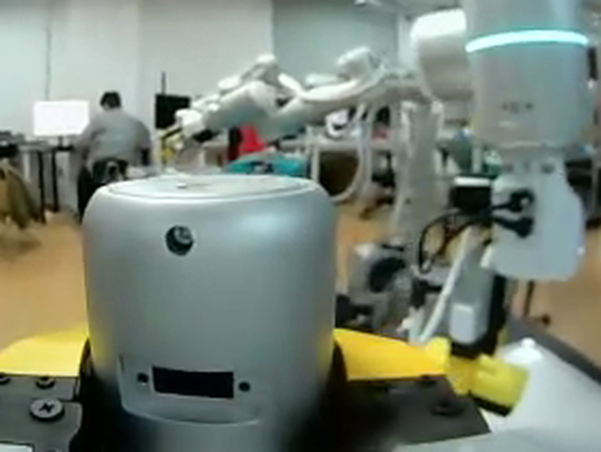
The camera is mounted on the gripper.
Prompt: I'd like to know the distance between the probe at x=208, y=316 and point x=191, y=336. Report lengths in m.
Response: 0.005 metres

Prompt: which one closer to camera, point x=539, y=40 or the probe at x=208, y=316?
Response: The probe at x=208, y=316

Prompt: Please report the distance between the lens and point x=565, y=96. Report lengths in m.
Response: 0.270 metres

Prompt: Quick one: depth of point x=191, y=336? Report lengths in m.
Response: 0.072 metres

Prompt: Camera-to-point x=455, y=96 range? Report lengths in m.
Response: 0.430 metres

Prompt: Tell me the distance from the viewpoint to point x=500, y=187. Report lengths in m.
Response: 0.311 metres

Prompt: Point x=491, y=226 vs point x=3, y=85, which is nearer the lens?
Response: Point x=491, y=226

